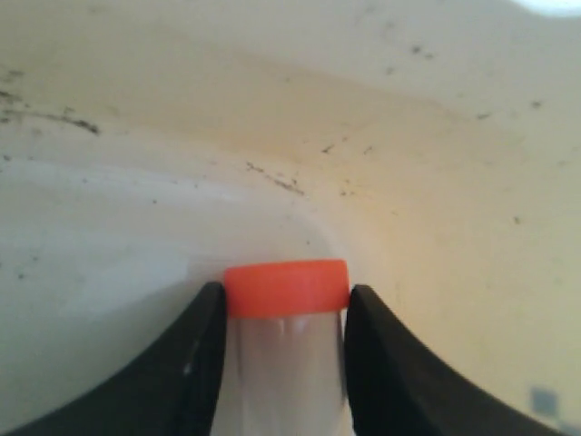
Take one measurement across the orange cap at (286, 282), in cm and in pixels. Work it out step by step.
True span ≈ 1.4 cm
Edge pixels: (285, 263), (289, 315)
Span in the image = √((289 − 285)² + (315 − 263)²) = 52 px
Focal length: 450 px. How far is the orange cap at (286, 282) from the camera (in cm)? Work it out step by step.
Distance from the camera = focal length × true span / span in the image = 450 × 1.4 / 52 = 12.1 cm
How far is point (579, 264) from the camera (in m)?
0.195
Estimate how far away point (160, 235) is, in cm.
12.2
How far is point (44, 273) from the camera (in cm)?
10.5
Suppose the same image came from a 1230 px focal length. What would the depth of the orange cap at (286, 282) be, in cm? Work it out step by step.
Distance from the camera = focal length × true span / span in the image = 1230 × 1.4 / 52 = 33.1 cm
